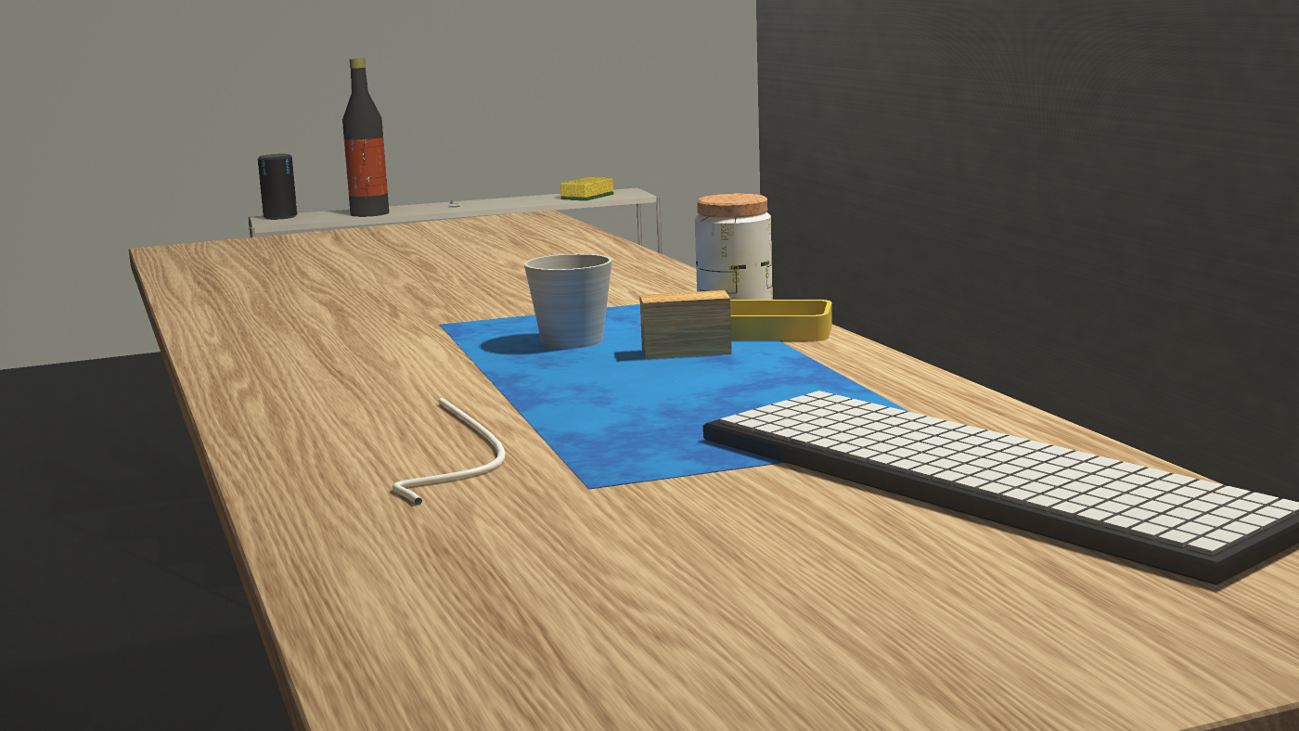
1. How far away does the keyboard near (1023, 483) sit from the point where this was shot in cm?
104.2
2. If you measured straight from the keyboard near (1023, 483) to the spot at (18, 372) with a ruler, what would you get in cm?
504.4
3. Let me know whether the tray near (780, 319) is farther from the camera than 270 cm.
No
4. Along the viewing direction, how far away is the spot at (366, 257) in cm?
210.8
